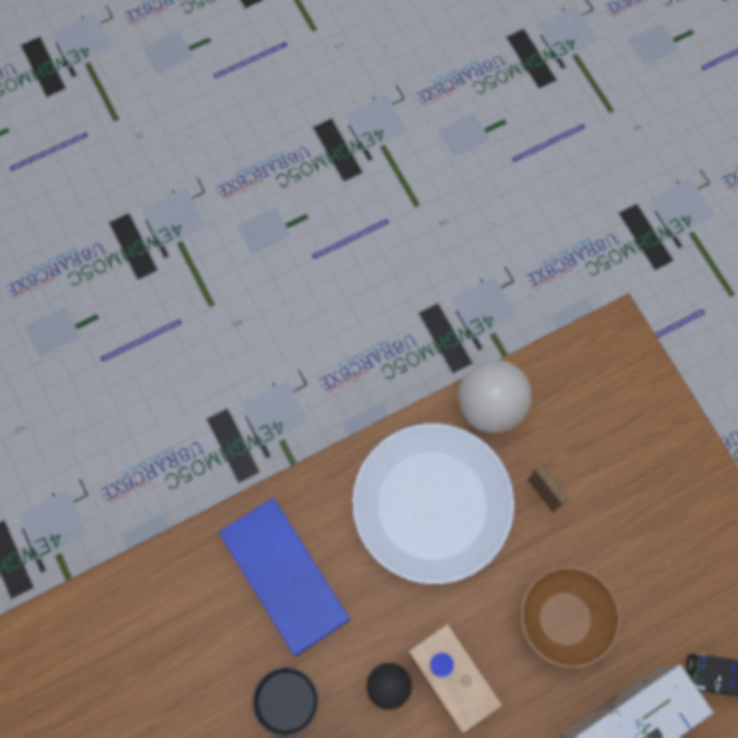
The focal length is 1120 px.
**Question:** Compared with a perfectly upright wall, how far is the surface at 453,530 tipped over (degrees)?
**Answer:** 90

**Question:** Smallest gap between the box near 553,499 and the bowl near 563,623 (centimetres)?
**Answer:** 5

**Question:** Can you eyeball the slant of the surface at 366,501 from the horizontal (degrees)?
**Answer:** 39

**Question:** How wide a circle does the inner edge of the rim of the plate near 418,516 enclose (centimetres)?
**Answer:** 14

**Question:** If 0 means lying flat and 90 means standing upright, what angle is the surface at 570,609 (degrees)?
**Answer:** 0

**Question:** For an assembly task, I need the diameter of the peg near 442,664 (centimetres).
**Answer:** 2

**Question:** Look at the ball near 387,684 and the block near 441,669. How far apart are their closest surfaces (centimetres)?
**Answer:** 1

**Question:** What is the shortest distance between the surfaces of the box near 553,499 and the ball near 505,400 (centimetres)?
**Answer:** 4

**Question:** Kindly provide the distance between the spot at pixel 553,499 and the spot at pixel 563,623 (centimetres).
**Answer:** 11

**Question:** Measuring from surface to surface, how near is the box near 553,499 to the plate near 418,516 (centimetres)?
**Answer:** 2

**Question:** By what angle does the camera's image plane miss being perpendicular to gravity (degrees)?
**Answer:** 16

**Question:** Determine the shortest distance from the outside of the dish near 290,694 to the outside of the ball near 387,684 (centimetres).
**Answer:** 4

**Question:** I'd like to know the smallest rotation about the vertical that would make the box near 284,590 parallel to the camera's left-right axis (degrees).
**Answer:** 57

